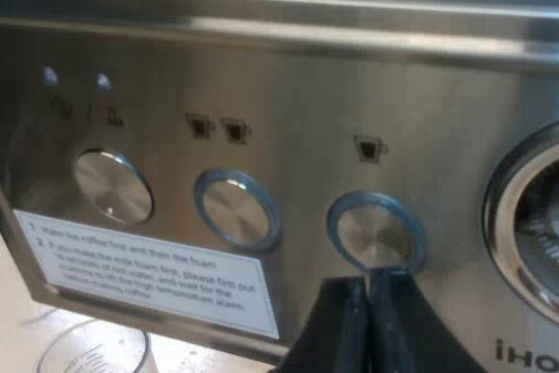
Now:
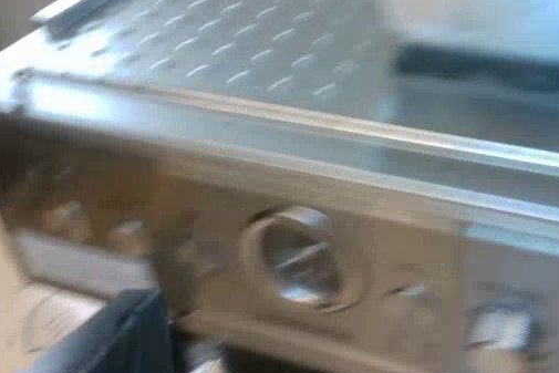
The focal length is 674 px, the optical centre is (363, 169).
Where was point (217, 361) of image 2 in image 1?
out of view
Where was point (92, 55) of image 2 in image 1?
out of view
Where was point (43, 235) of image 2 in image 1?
[65, 208]
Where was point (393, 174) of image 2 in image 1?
out of view
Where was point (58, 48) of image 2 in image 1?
out of view
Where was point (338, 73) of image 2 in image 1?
out of view
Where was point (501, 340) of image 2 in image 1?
out of view
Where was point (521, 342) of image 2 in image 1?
out of view
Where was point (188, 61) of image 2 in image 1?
out of view
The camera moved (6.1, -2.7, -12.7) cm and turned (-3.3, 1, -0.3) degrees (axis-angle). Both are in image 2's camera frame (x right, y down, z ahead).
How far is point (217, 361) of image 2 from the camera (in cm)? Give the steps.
Same point in image 1: out of view, so can't triangulate
Estimated depth: about 34.7 cm
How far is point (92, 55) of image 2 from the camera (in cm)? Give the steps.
Same point in image 1: out of view, so can't triangulate
Estimated depth: about 27.8 cm
